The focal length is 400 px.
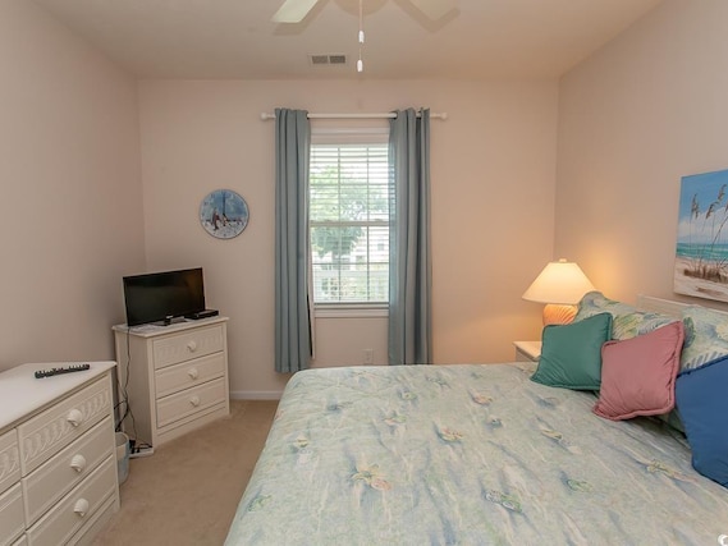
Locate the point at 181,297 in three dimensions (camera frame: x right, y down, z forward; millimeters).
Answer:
(-1379, 183, 2999)

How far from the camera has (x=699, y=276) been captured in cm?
202

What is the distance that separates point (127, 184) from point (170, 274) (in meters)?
0.84

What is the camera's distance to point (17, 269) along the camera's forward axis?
2.03 metres

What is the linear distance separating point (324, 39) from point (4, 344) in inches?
99.7

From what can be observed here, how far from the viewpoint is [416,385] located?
201 cm

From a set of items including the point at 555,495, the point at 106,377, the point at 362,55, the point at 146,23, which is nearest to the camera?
the point at 555,495

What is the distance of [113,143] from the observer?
291 centimetres

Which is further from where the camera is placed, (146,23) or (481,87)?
(481,87)

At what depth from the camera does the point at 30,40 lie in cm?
214

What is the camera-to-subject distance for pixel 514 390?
6.37 ft

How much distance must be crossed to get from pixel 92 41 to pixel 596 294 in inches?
141

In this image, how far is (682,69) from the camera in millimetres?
2142

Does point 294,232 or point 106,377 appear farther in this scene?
point 294,232

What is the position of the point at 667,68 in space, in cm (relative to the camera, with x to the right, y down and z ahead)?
(167, -113, 224)

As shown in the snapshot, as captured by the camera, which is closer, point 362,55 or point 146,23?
point 146,23

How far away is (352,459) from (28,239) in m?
2.07

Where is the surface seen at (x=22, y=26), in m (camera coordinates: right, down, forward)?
(-1.80, -1.30, 2.09)

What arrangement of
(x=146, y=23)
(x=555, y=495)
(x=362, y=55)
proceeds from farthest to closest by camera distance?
(x=362, y=55) > (x=146, y=23) > (x=555, y=495)

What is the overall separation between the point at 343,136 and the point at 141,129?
168cm

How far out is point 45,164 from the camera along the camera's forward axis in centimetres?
224

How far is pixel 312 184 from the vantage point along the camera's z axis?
136 inches

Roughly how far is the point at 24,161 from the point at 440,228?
9.24ft
